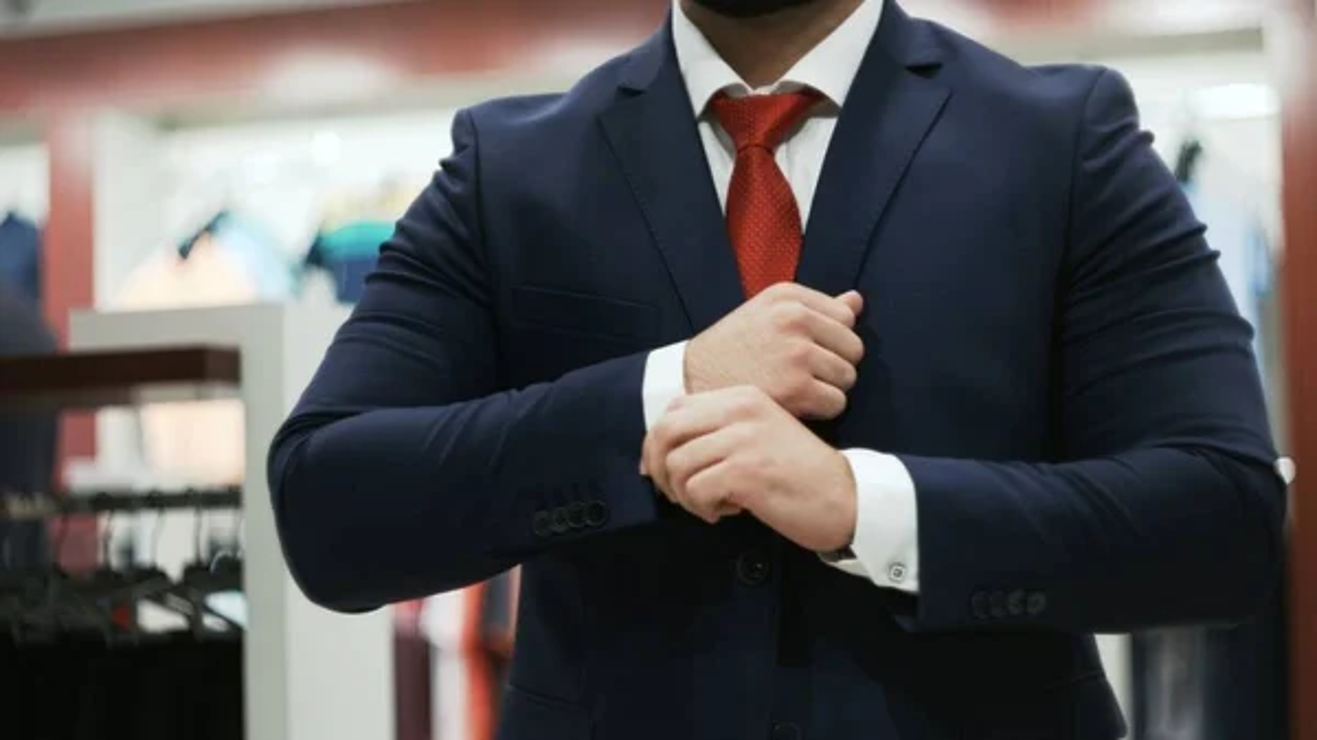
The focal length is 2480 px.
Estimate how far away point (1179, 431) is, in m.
1.656
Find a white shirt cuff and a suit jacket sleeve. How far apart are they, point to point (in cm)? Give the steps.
White shirt cuff: pixel (883, 523), depth ~ 161.8 cm
Suit jacket sleeve: pixel (1118, 433), depth ~ 169.0 cm
Gap across the image ~ 17.6 cm
Depth gap = 169.0 - 161.8 = 7.2 cm
Distance = sqrt(gap across the image**2 + depth gap**2) = sqrt(17.6**2 + 7.2**2) = 19.0 cm
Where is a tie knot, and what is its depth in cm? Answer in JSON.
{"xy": [762, 117], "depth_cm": 175.3}
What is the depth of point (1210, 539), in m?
1.638
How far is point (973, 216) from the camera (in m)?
1.701
